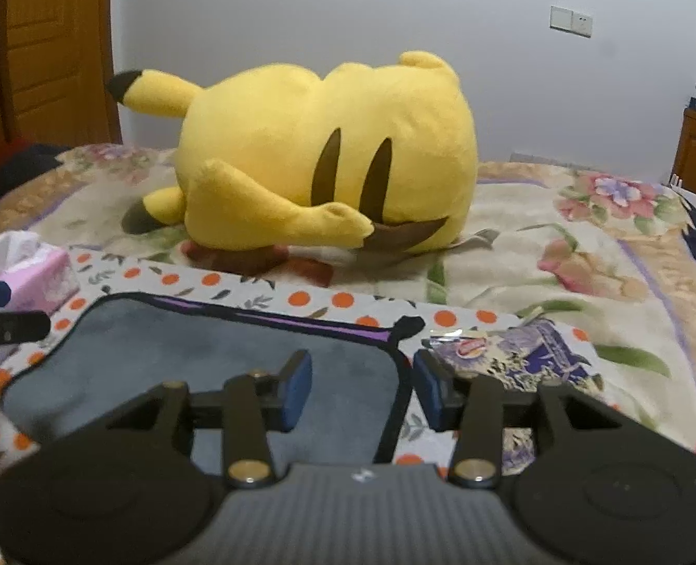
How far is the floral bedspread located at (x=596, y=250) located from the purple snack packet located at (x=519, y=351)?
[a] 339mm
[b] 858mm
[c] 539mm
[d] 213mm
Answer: [a] 339mm
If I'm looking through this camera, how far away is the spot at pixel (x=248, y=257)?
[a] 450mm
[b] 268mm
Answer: [a] 450mm
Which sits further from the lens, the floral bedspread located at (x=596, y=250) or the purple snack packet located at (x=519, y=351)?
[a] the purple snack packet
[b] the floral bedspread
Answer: [b] the floral bedspread
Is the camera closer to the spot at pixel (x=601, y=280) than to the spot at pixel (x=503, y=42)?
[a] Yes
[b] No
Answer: [a] Yes
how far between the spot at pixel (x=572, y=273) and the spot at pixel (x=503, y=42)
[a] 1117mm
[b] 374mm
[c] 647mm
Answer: [a] 1117mm
